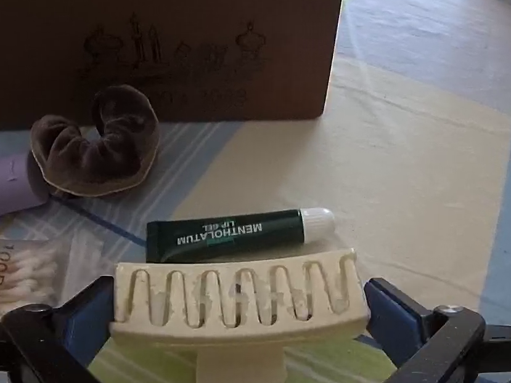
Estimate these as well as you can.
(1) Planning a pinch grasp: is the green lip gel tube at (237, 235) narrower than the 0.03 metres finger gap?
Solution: Yes.
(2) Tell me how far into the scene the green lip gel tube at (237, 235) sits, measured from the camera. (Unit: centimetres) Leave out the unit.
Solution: 19.4
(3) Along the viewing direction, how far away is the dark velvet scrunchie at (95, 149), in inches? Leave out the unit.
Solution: 7.7
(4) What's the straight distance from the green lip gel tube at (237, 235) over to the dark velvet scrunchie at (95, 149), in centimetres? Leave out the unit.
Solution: 7.2
